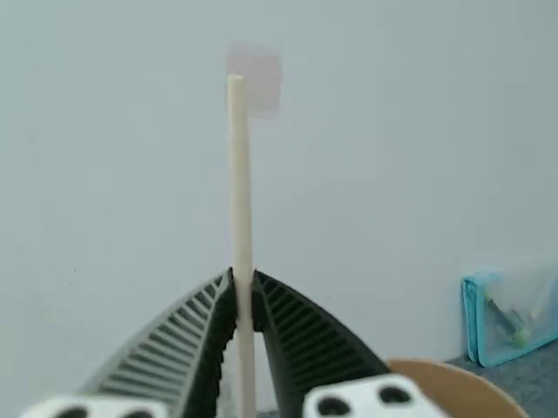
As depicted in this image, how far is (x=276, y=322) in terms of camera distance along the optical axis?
0.327 feet

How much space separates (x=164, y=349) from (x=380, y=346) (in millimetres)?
457

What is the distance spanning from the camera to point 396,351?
500 mm

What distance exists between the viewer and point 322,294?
1.457ft

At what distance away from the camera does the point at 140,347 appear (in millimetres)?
88

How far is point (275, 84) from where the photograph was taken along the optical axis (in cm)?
34.8

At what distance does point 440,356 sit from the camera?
0.521 m

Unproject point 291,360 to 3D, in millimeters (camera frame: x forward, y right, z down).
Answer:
(87, 4, 33)

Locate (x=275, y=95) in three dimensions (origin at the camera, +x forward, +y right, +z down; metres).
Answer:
(0.352, 0.003, -0.100)

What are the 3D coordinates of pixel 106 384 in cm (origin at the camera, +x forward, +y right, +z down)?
(7.8, -3.2, 3.5)

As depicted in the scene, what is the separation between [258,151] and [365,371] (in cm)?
29.4

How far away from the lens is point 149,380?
7.9 centimetres

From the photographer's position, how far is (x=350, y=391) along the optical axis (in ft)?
0.235

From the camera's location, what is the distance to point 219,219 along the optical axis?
1.218ft
